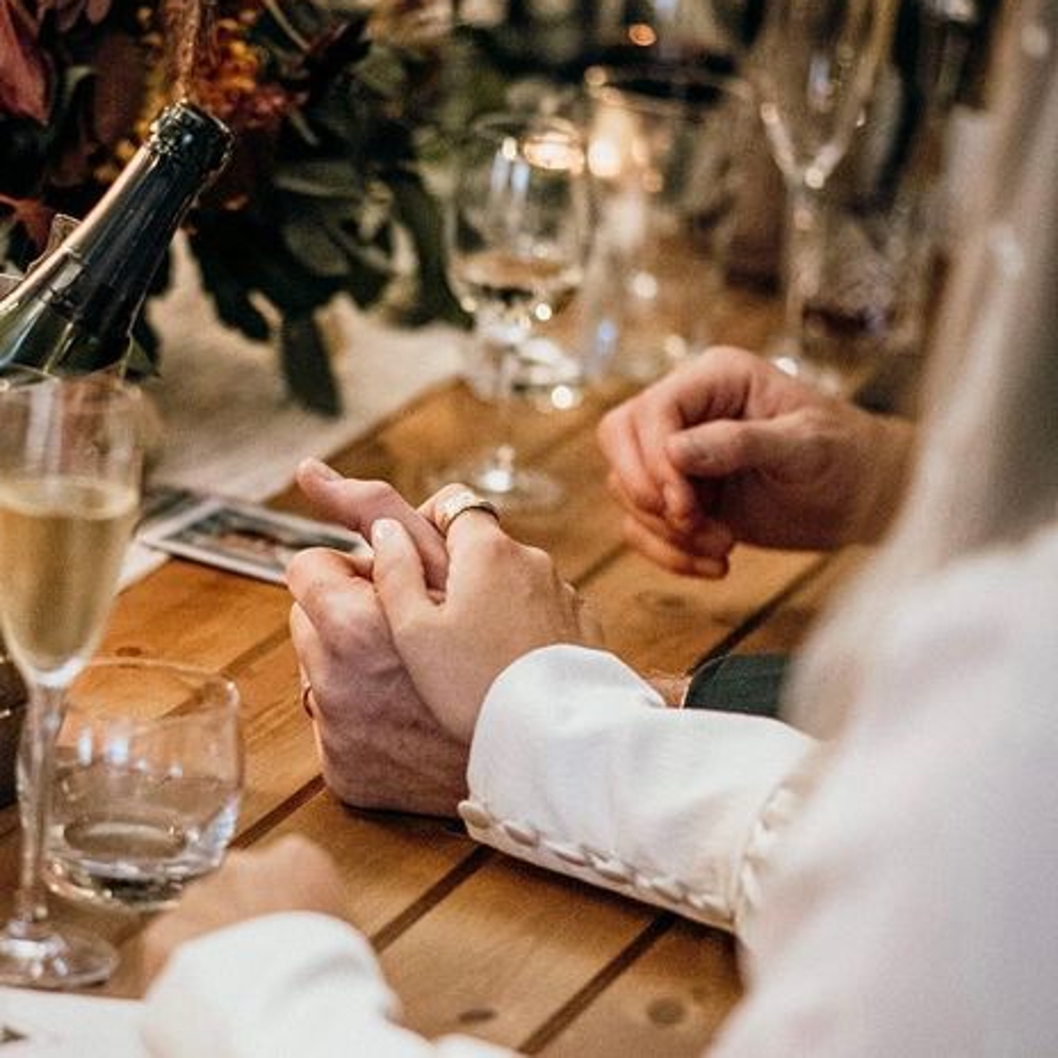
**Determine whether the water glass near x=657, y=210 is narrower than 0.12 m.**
yes

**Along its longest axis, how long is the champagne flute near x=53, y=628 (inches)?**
approx. 7.9 in

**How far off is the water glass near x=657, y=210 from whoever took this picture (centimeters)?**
approx. 221.5 cm

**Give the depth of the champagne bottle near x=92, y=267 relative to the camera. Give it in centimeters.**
approx. 154.5 cm

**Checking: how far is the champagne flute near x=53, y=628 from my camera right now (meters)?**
approx. 1.379 m

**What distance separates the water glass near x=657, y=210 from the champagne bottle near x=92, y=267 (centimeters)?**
approx. 73.1 cm

